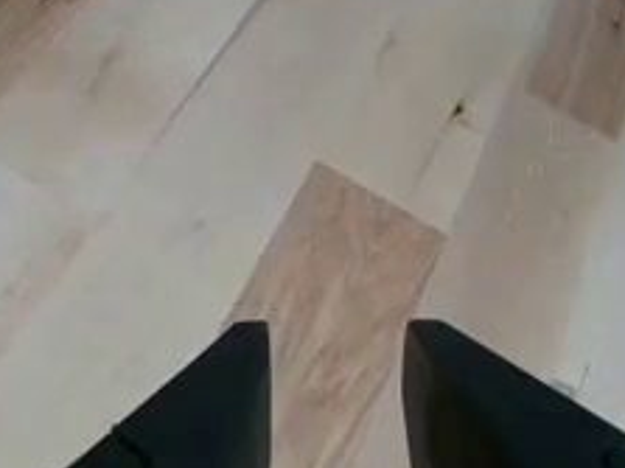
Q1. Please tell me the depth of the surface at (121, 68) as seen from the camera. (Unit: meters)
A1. ~0.272 m

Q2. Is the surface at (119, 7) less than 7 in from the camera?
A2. no

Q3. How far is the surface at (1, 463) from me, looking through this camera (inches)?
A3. ~8.1 in

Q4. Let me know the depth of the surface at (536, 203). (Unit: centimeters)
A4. ~29.9 cm

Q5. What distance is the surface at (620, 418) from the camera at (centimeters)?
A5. ~26.8 cm

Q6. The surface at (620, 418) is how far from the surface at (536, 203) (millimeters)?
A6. ~72 mm

